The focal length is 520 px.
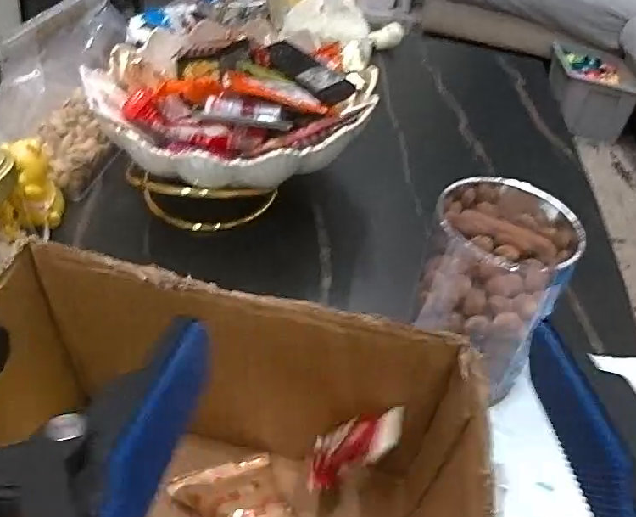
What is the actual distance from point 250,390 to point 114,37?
0.475m

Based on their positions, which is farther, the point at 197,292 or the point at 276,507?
the point at 276,507

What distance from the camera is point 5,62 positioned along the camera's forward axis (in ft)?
1.340

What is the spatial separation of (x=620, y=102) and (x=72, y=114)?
1.499 meters

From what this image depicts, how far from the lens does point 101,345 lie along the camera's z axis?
0.936 ft

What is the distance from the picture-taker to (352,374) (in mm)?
251

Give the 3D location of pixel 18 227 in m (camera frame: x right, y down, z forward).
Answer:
(-0.261, -0.017, 0.402)

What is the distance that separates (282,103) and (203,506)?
0.317 metres

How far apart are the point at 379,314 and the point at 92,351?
233mm

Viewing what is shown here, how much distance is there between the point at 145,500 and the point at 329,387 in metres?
0.183

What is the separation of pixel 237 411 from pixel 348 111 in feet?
0.899

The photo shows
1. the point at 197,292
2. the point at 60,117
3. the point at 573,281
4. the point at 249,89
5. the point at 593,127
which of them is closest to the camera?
the point at 197,292

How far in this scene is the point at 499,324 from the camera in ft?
1.022

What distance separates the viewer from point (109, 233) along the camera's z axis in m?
0.475

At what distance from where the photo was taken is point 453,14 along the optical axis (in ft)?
5.292

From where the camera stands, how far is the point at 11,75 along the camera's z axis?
1.384ft

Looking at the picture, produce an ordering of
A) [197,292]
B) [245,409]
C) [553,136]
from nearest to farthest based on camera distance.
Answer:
1. [197,292]
2. [245,409]
3. [553,136]

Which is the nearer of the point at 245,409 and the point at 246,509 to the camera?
the point at 246,509

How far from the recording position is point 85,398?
13.04 inches

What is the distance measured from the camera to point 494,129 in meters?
0.674

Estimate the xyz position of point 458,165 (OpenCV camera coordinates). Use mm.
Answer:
(168, -109, 604)

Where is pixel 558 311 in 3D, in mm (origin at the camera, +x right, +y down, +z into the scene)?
(217, 54, 444)
